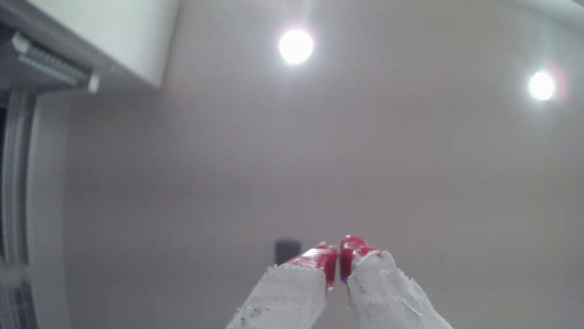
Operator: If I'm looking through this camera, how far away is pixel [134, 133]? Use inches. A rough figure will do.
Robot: 34 in
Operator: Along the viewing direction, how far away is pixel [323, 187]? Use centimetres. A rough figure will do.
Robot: 83 cm
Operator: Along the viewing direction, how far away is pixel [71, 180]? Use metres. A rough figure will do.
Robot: 0.87 m
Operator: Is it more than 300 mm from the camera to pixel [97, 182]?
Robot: yes
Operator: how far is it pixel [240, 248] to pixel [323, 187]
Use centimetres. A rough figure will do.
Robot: 24 cm
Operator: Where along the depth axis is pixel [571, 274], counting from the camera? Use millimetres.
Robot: 788 mm
